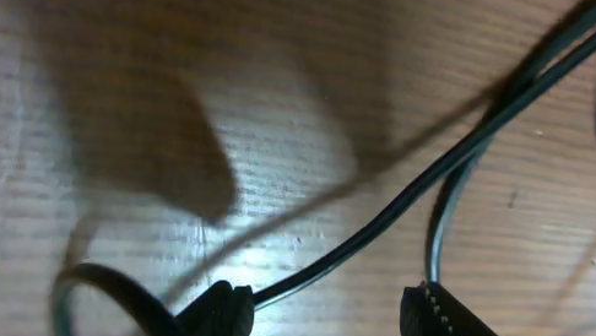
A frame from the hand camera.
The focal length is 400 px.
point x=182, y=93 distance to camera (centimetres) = 9.2
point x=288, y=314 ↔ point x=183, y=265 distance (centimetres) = 4.0
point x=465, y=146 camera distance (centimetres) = 11.4
